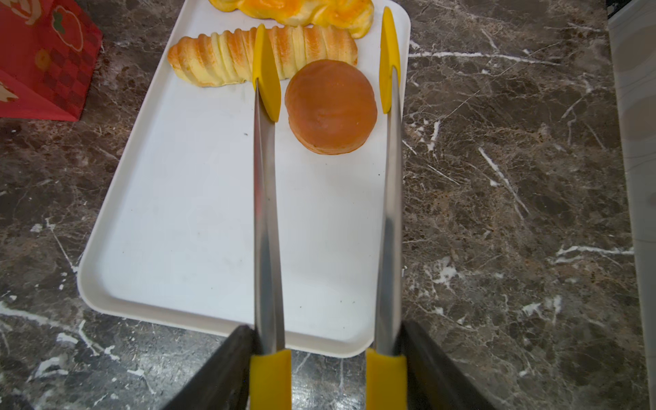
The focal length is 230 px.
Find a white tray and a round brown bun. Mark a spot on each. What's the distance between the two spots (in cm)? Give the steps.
White tray: pixel (167, 263), depth ≈ 21.5 cm
Round brown bun: pixel (329, 96), depth ≈ 22.1 cm
Offset across the image ≈ 21.3 cm
Depth offset = 22.1 - 21.5 = 0.6 cm
Straight-line distance = √(offset across the image² + depth offset²) = √(21.3² + 0.6²) = 21.3 cm
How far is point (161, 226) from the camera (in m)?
0.22
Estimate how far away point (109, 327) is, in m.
0.20
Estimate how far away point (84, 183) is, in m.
0.23
